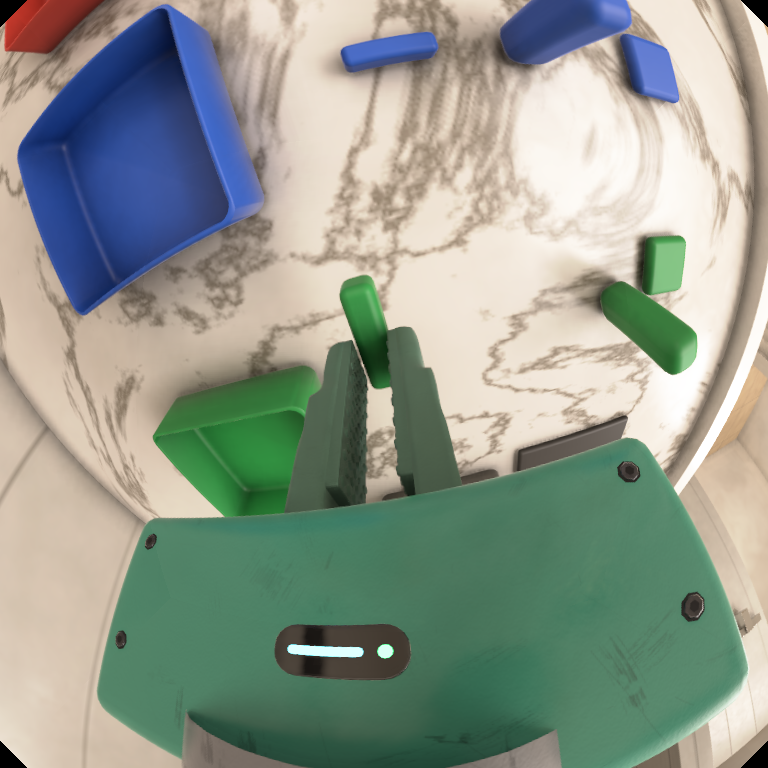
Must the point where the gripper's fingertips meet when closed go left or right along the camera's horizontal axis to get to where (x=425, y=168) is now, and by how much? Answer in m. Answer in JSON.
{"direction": "right", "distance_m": 0.027}

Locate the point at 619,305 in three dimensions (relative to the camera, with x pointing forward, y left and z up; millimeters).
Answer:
(172, -163, 54)

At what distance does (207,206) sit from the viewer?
14.9 cm

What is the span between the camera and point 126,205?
0.14 metres

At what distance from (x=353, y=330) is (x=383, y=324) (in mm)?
12

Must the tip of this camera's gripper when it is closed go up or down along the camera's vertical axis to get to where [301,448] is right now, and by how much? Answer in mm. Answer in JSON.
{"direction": "down", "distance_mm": 39}

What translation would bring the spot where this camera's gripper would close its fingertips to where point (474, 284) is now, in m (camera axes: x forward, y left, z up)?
(0.049, -0.063, 0.044)

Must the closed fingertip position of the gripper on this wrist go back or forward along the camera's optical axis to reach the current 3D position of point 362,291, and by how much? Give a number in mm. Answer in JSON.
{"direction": "back", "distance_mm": 31}

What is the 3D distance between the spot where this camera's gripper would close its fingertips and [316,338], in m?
0.08

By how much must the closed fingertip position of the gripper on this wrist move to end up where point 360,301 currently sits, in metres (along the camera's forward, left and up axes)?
(-0.029, 0.005, 0.010)

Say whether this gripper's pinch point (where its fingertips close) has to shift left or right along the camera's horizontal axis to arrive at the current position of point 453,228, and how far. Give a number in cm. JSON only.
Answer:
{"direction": "right", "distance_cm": 4.5}

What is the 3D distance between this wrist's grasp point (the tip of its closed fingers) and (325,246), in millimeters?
76

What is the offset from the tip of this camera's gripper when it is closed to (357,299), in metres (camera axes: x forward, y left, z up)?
(-0.030, 0.006, 0.010)

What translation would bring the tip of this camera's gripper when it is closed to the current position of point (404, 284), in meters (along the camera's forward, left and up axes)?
(0.048, -0.016, 0.042)

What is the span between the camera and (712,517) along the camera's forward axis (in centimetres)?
110.0

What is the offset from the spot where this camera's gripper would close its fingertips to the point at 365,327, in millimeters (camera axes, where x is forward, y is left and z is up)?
(-23, 4, 1)

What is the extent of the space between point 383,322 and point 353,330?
0.01 meters

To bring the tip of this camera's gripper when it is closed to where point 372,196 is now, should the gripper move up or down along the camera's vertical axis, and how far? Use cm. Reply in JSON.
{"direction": "up", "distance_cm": 8.6}

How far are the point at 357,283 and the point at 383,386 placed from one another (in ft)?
0.15

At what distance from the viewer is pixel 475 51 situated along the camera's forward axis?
101 mm
